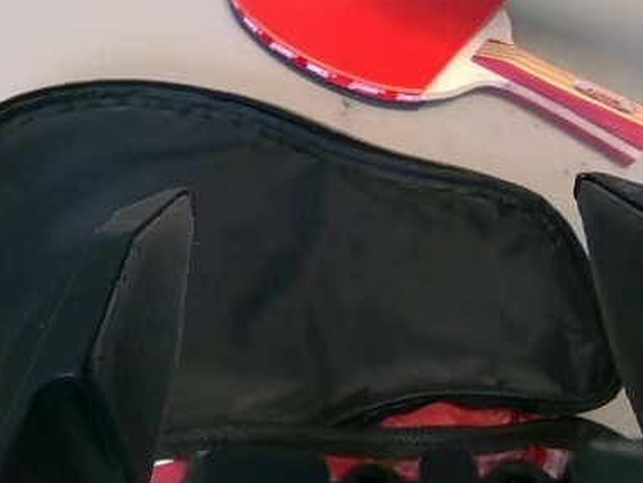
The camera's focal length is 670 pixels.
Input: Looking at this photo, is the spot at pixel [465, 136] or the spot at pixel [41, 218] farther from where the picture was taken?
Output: spot at pixel [465, 136]
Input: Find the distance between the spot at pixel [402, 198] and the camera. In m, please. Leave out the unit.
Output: 0.303
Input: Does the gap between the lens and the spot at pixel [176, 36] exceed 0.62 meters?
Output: No
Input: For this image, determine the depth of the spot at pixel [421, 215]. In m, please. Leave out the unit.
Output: 0.299
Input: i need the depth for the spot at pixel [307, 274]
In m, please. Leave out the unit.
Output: 0.270
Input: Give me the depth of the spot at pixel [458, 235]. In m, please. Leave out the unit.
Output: 0.295
